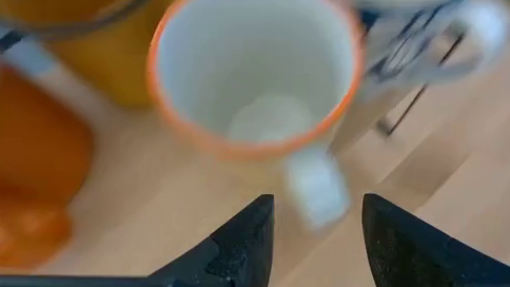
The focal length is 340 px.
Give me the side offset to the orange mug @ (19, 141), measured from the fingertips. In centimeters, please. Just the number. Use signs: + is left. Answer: +14.2
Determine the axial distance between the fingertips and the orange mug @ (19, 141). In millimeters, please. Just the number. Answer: 61
